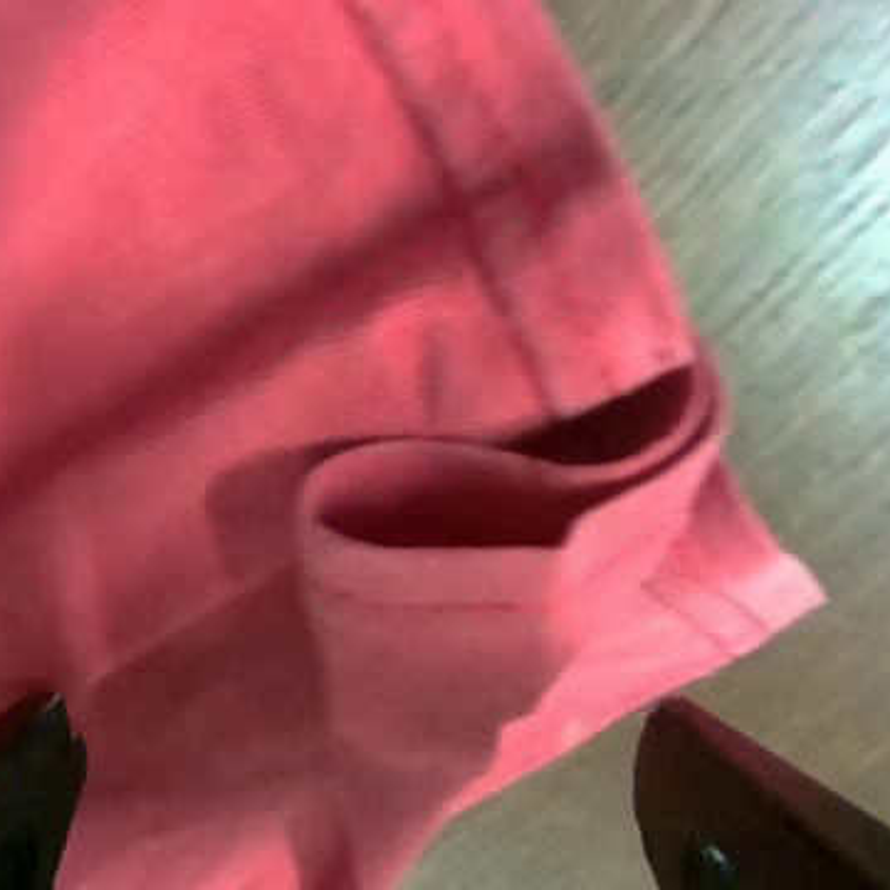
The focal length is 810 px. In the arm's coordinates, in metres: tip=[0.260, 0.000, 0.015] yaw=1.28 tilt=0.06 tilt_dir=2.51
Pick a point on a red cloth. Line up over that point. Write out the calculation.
Red cloth: at (147, 381)
Where the gripper would land: (354, 732)
Offset right in the image: about -0.023 m
Offset up in the image: about 0.040 m
Image right, in the arm's axes = (cos(yaw), sin(yaw)) = (cos(1.28), sin(1.28)) = (0.287, 0.958)
Image up, in the arm's axes = (-sin(yaw), cos(yaw)) = (-0.958, 0.287)
Move = offset right * image right + offset up * image up = -0.023 * (0.287, 0.958) + 0.040 * (-0.958, 0.287) = (-0.045, -0.011) m
Goal = tip + move = (0.260, 0.000) + (-0.045, -0.011) = (0.215, -0.011) m
Distance to move = sqrt((-0.045)^2 + (-0.011)^2) = 0.046 m
Lined up already (within 0.02 m)? 0.046 >= 0.02, so no
